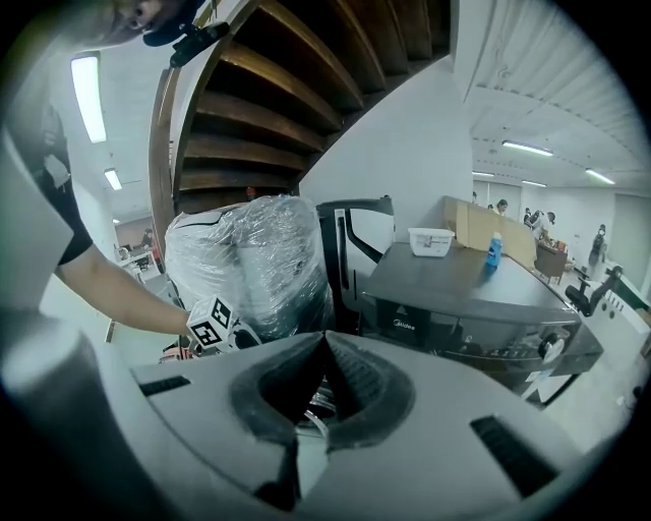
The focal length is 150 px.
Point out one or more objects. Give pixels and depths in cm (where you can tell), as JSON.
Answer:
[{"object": "small tub", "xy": [432, 239], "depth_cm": 47.7}, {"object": "dark machine", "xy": [467, 300]}, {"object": "blue bottle", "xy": [493, 250]}]

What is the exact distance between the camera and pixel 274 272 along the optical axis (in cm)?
41.3

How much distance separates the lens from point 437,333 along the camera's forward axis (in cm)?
24.5

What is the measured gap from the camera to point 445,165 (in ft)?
3.157

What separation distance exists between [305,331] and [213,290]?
1.159 ft

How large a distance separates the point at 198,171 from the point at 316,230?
1009mm

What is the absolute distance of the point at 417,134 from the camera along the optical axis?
37.46 inches

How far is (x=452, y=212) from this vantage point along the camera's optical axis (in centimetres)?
98.7

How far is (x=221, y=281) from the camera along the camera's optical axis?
1.177ft

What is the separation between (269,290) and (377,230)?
778 millimetres

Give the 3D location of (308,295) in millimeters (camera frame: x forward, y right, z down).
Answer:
(565, -64, 141)

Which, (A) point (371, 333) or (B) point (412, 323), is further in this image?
(A) point (371, 333)

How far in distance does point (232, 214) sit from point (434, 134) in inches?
61.23

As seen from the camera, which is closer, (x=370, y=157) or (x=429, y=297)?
(x=429, y=297)

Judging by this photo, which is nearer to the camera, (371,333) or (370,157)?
(371,333)

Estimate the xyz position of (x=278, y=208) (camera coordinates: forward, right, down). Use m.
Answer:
(0.418, -0.137, -0.145)

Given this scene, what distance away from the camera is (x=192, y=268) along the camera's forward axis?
0.375 meters

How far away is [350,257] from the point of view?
3.397 feet
